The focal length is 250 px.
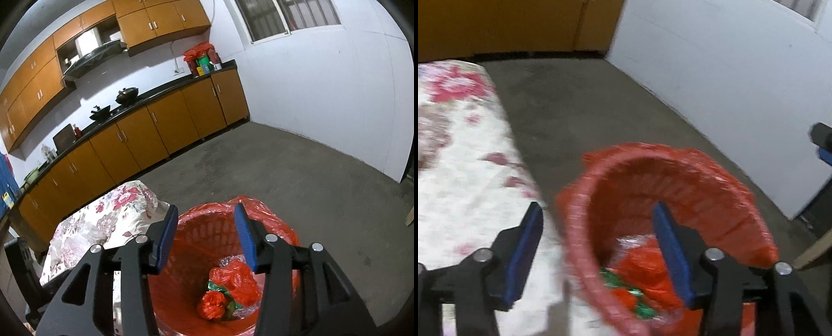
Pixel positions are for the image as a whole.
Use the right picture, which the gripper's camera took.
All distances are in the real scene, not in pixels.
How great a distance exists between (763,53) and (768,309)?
1452 mm

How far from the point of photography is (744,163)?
4.556 ft

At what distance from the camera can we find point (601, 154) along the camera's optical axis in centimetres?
32.4

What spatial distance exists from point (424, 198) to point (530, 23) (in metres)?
1.64

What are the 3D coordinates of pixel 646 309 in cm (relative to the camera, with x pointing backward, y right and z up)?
(-35.1, 3.9, -22.8)

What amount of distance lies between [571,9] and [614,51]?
55.8 cm

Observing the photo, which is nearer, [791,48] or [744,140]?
[791,48]

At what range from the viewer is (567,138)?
1.12 meters

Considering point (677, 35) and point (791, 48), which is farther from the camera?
point (677, 35)

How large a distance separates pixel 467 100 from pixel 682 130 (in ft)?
4.50

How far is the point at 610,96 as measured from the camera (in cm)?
154.5

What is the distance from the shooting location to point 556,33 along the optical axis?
1578mm

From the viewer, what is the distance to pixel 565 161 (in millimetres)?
1006

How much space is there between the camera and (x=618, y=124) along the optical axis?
52.88 inches

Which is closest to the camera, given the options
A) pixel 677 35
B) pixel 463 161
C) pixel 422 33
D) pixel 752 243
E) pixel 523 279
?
pixel 523 279

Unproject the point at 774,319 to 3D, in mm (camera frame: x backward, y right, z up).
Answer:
(-54, 47, -47)

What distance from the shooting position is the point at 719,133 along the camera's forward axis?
1479 mm
